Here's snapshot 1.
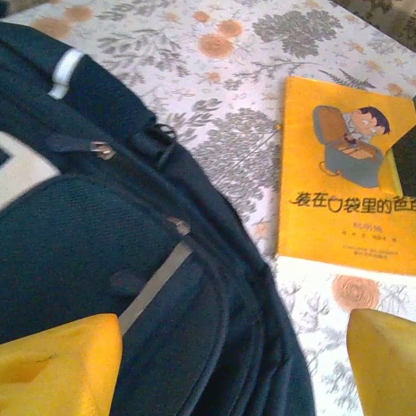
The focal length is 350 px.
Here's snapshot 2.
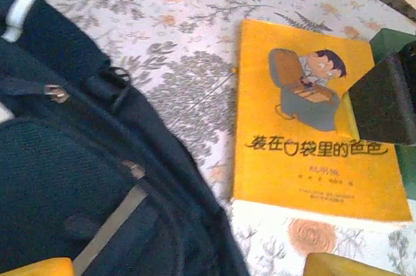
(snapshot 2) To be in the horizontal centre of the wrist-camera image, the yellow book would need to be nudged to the left.
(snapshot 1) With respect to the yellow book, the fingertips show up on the left side of the frame.
